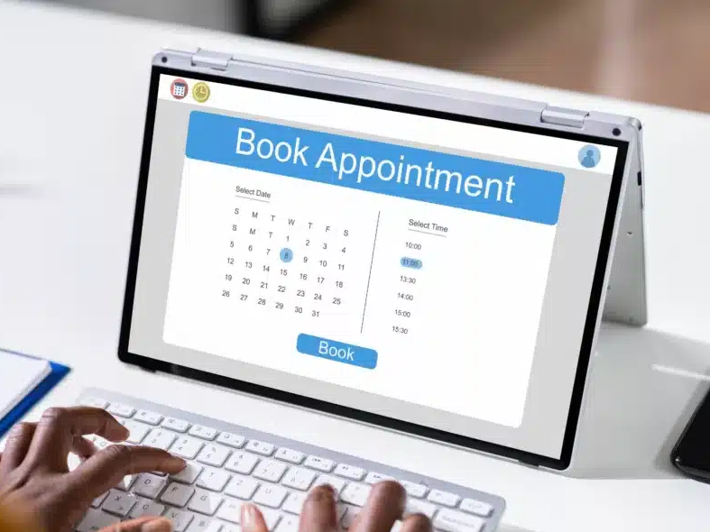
the white keyboard distance from viewpoint	103 cm
